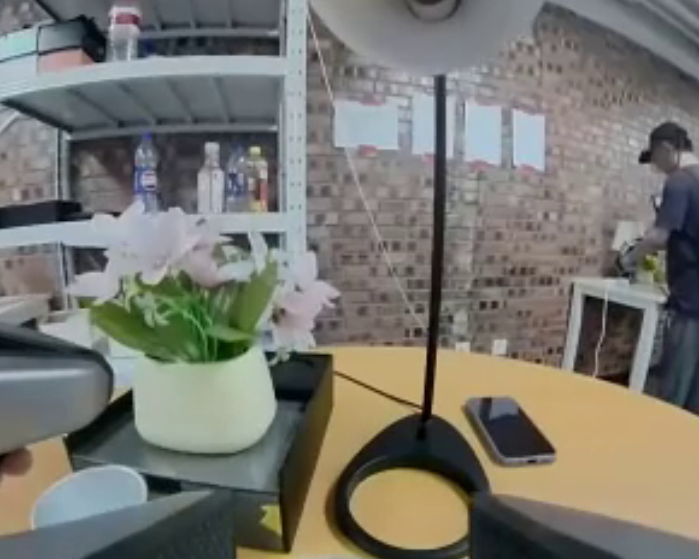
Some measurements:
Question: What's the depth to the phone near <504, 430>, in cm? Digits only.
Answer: 38.8

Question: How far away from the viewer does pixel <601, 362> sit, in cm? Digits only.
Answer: 205.8

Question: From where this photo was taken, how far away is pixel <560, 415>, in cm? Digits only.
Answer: 44.1

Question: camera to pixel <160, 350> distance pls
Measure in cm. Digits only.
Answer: 25.6

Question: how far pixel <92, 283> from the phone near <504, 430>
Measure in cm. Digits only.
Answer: 44.3

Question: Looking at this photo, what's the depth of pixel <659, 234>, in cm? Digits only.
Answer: 130.9

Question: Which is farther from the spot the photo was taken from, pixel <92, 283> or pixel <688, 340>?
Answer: pixel <688, 340>

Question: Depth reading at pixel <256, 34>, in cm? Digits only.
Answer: 135.3

